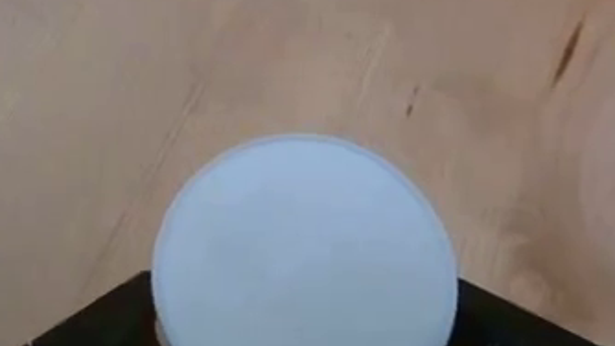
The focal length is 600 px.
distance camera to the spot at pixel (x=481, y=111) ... 18.1 cm.
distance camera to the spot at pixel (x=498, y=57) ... 19.0 cm.
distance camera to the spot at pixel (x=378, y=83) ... 18.1 cm.
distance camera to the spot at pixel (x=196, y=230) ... 8.7 cm.
